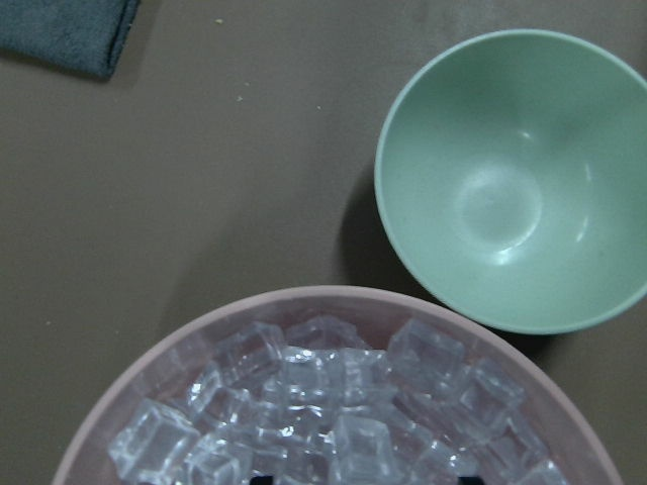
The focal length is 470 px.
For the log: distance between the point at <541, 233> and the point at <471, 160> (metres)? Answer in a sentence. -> My estimate is 0.054 m.
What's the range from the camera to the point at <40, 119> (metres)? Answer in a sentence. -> It's 0.276 m away.
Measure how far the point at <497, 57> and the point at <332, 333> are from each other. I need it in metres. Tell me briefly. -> Around 0.151 m.
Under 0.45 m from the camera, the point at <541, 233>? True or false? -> true
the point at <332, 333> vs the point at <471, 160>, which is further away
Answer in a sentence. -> It would be the point at <471, 160>.
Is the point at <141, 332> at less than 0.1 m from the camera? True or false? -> false
